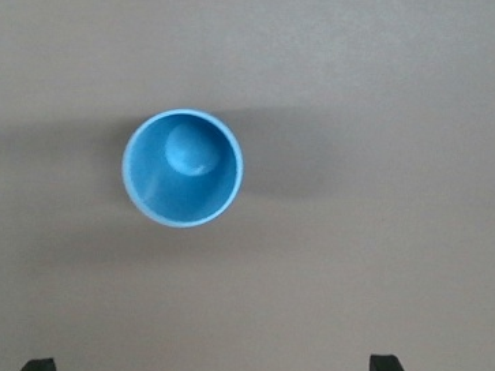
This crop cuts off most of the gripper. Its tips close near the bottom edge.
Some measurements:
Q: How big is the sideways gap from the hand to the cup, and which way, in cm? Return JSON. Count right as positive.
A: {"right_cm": -4.3}
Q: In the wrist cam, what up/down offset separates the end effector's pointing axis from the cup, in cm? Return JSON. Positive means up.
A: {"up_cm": 3.9}
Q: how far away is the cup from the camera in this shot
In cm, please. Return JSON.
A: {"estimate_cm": 45.9}
